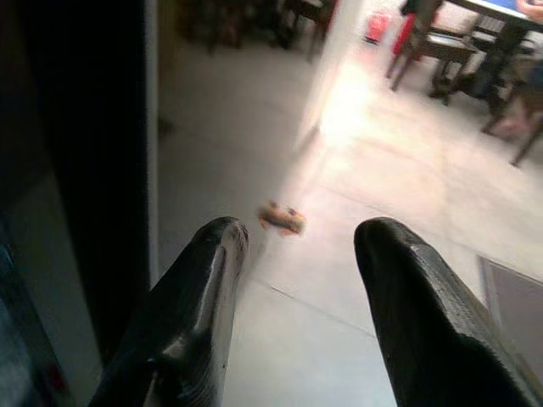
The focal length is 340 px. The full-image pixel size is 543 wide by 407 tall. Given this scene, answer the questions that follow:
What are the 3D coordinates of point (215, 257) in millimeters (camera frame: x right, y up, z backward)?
(-12, -12, -73)

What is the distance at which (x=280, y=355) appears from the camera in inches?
32.53

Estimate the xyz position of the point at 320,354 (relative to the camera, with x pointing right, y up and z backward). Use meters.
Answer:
(0.117, -0.382, -0.844)

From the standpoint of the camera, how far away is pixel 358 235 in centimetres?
10.9

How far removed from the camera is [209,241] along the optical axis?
0.080 m

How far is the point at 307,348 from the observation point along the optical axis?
84.8 cm

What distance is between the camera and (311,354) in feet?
2.759

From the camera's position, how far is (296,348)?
0.844 m

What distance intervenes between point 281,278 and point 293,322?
128 mm

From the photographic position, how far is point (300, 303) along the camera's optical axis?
0.926 meters

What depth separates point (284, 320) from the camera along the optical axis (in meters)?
0.887

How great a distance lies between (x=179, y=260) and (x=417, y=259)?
5.2cm

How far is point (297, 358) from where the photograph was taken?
0.829 meters

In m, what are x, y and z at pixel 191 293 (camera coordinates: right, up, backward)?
(-0.015, -0.017, -0.063)
